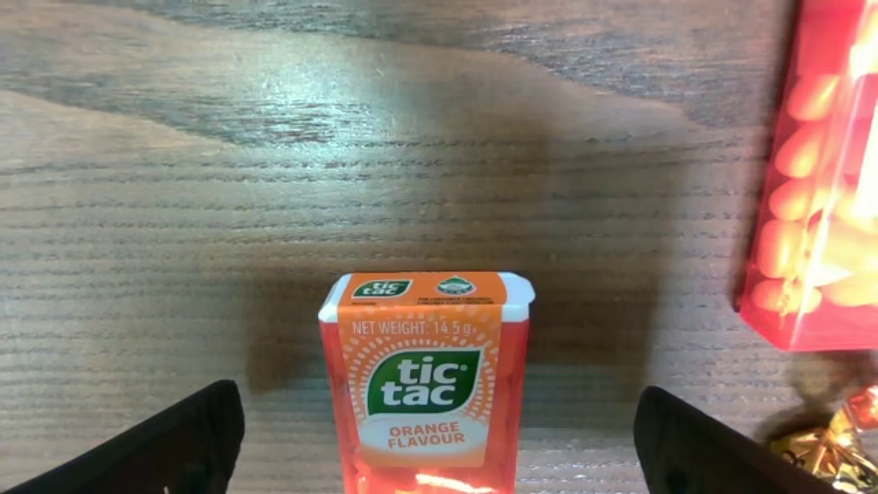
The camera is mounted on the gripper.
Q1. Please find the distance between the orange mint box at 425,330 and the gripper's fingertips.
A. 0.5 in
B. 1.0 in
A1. B

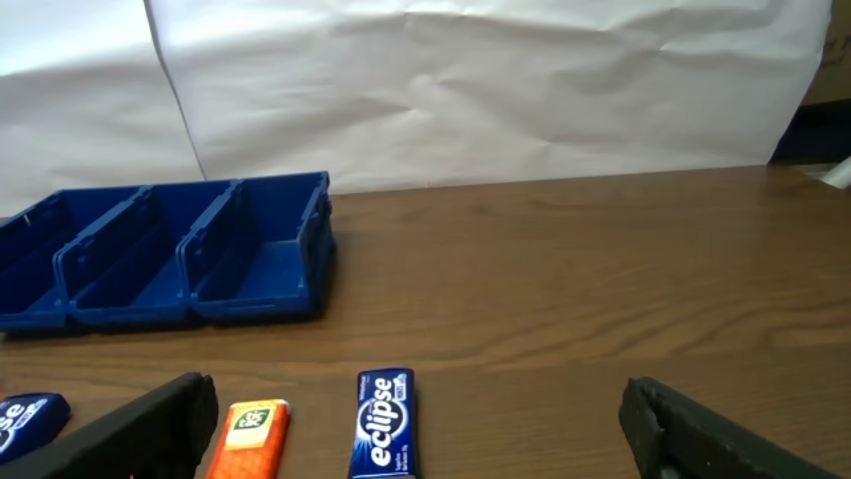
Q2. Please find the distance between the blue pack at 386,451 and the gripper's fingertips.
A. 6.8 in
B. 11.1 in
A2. A

